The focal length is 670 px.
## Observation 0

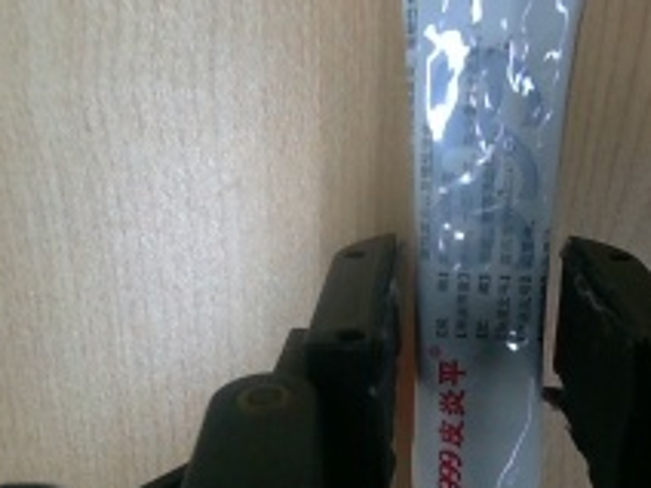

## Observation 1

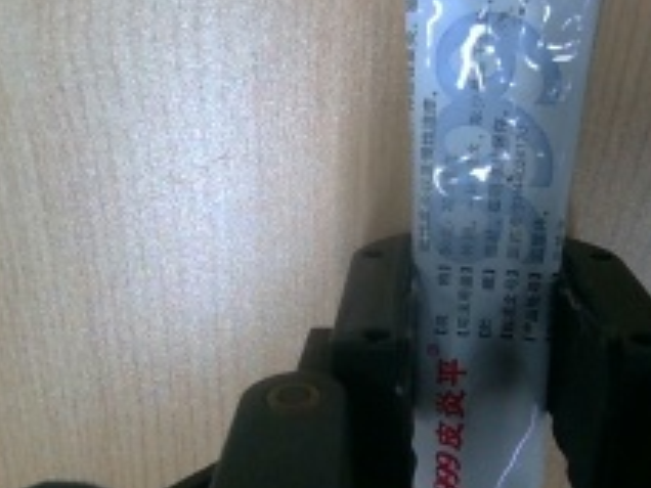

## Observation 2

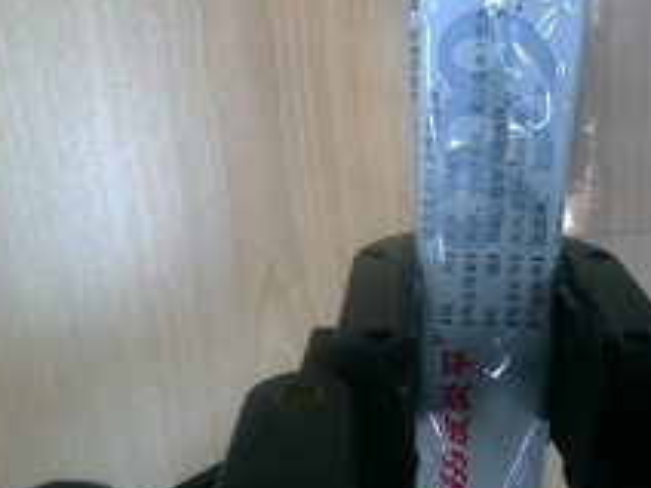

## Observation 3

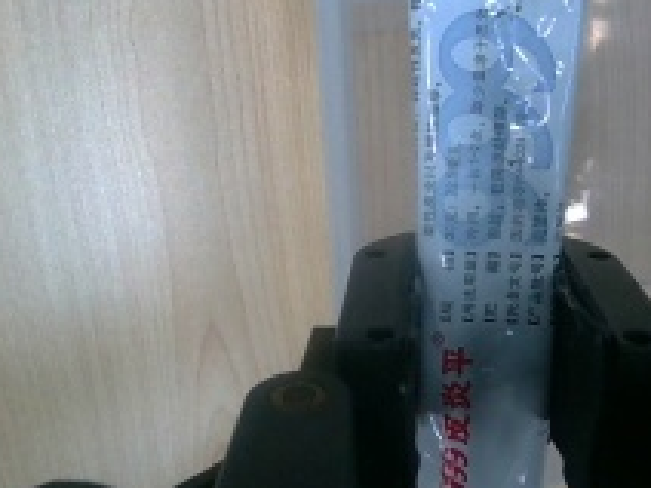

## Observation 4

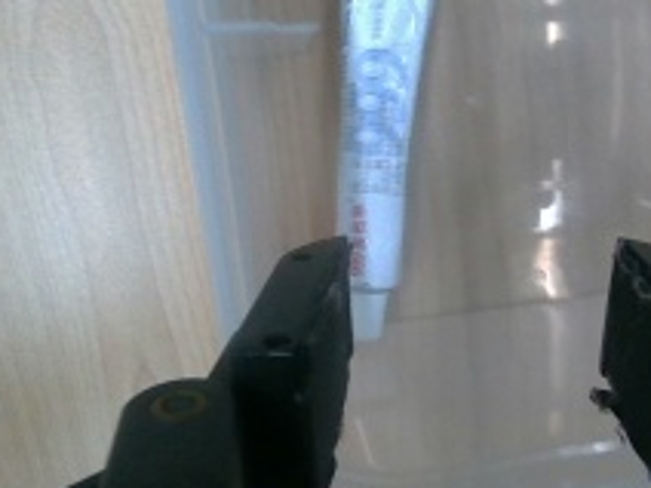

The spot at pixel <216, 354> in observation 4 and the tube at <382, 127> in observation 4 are 9.5 cm apart.
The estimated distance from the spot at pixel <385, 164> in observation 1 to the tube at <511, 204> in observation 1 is 3.0 cm.
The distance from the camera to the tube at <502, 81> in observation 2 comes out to 8.0 cm.
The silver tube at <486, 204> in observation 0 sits 7.9 cm from the camera.
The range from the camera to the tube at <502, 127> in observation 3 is 8.2 cm.
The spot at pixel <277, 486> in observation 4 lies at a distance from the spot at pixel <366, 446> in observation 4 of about 17.3 cm.
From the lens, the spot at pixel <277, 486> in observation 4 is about 7.8 cm away.
